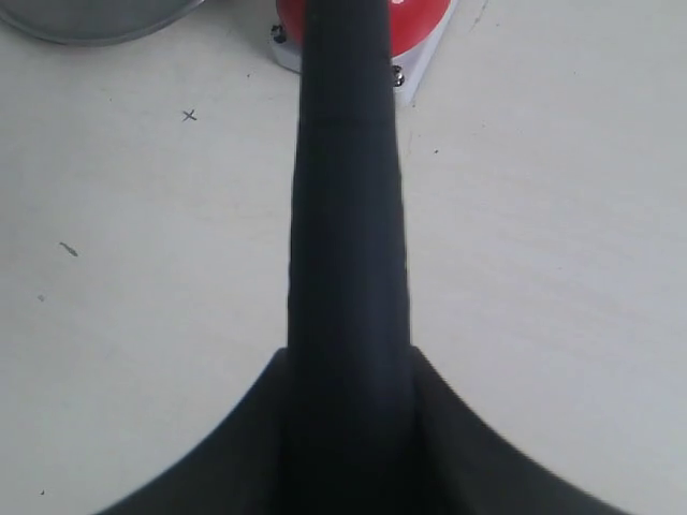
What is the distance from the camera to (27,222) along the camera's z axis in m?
0.319

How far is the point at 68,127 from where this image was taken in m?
0.325

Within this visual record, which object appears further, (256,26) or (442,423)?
(256,26)

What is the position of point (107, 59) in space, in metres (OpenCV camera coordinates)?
(-0.144, -0.109, 0.328)

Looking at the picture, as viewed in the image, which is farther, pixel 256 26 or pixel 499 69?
pixel 256 26

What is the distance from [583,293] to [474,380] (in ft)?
0.233

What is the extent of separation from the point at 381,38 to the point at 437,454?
0.076 meters

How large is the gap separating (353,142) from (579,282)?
8.66 inches

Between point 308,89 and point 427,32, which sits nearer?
point 308,89

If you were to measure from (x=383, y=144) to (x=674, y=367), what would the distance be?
0.792ft

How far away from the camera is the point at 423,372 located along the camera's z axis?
9.8 centimetres

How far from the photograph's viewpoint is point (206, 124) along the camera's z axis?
313 millimetres

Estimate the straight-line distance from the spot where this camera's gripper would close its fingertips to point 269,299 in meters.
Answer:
0.177

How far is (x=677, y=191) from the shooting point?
27.4cm

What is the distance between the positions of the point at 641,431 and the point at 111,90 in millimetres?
346

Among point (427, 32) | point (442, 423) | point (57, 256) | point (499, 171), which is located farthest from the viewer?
point (57, 256)

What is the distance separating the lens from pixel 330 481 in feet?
0.228

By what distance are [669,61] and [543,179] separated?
0.092 metres

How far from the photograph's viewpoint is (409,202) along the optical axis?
29.0 centimetres

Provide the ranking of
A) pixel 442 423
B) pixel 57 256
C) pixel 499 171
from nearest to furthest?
pixel 442 423
pixel 499 171
pixel 57 256

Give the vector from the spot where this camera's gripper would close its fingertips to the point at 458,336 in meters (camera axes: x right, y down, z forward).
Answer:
(0.059, 0.018, 0.156)

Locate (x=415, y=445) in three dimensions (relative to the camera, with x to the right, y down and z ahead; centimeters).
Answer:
(1.1, 3.1, 7.8)

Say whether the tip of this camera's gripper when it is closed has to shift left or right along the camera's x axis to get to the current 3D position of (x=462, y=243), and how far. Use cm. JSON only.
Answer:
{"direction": "right", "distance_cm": 6.3}

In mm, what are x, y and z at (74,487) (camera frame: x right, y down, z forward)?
(-146, 137, 291)

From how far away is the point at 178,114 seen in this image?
31.7 centimetres

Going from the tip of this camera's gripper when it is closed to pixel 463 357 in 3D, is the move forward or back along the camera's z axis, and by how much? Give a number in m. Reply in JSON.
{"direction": "forward", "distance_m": 0.154}

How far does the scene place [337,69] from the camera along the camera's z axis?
0.099 metres
